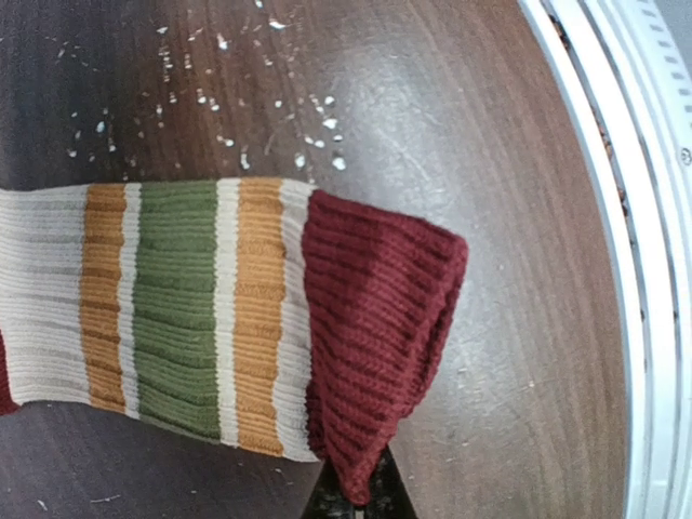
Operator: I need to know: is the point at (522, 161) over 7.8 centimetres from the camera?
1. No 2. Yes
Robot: 2.
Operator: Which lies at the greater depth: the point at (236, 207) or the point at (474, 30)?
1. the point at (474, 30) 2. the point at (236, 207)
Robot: 1.
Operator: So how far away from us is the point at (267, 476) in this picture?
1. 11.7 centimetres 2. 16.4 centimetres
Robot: 1.
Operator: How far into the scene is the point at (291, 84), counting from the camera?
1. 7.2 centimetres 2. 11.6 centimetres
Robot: 2.
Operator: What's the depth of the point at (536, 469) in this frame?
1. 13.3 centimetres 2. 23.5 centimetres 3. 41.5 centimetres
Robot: 1.
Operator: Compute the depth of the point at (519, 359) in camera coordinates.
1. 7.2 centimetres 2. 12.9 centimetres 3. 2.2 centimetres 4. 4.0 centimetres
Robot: 2.
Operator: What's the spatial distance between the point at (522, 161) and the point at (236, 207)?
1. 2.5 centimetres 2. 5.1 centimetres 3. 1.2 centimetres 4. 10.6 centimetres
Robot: 4.
